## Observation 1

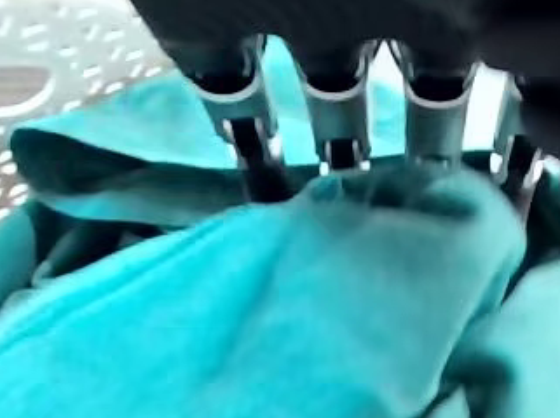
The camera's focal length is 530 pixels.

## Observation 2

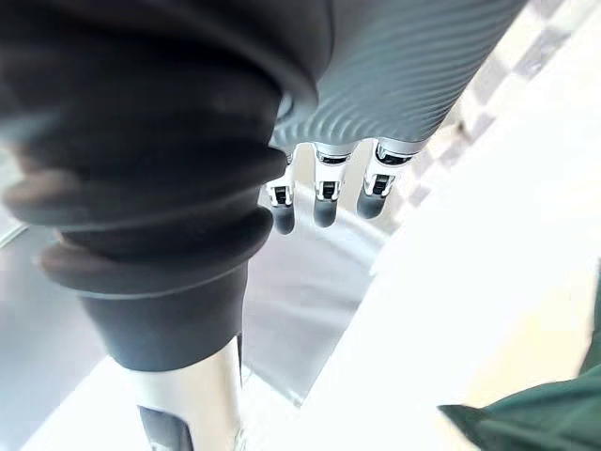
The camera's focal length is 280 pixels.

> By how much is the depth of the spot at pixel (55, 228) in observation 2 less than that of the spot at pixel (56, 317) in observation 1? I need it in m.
0.033 m.
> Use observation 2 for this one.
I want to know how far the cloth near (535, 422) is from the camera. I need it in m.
Around 0.178 m.
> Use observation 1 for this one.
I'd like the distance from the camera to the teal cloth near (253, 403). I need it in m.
Around 0.076 m.
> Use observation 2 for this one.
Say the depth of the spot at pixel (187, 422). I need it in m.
Around 0.078 m.
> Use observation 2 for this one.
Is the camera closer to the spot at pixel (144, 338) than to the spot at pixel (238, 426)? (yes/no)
Yes.
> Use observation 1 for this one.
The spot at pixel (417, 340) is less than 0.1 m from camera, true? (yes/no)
Yes.
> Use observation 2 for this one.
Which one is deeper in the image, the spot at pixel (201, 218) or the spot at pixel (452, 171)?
The spot at pixel (452, 171).
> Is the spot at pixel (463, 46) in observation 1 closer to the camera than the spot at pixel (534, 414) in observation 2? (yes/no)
Yes.
